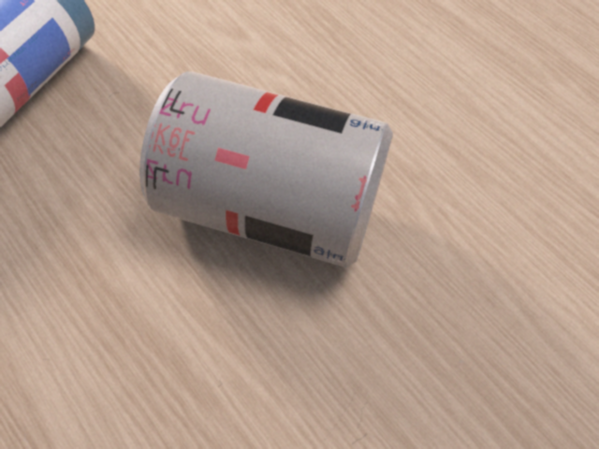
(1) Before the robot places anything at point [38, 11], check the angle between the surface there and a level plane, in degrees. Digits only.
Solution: 35
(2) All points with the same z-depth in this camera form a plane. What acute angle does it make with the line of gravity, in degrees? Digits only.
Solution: 58
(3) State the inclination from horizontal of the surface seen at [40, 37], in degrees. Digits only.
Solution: 59
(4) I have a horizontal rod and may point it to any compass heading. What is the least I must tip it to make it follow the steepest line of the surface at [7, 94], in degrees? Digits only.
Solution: 82
